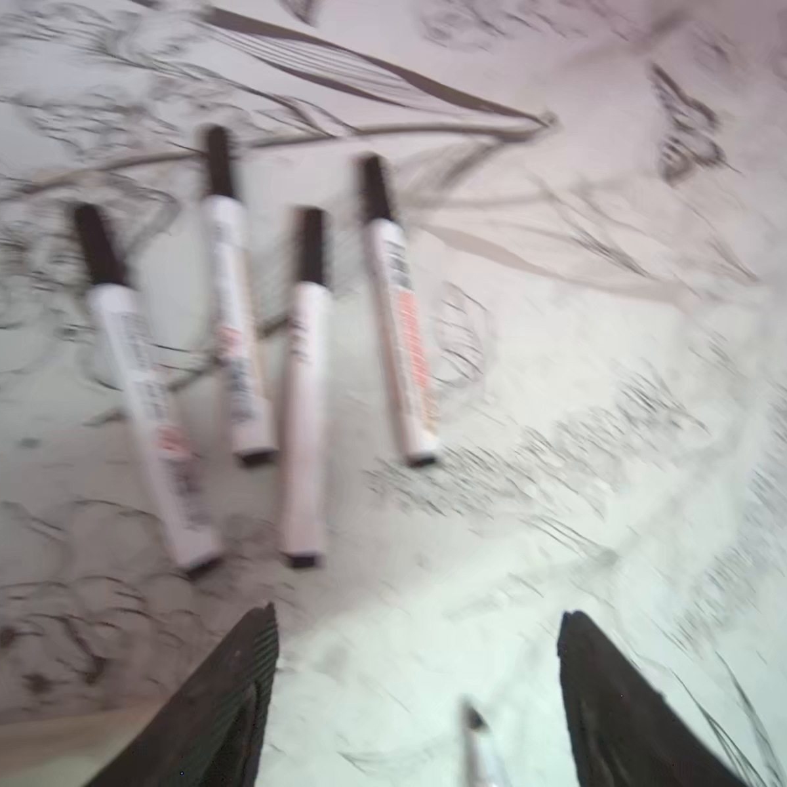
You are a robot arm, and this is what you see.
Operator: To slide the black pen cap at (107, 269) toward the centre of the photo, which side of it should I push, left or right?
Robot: left
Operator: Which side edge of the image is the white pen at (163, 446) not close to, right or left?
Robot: right
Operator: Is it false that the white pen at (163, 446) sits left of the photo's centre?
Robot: no
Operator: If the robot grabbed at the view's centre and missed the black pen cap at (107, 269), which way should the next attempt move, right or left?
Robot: left
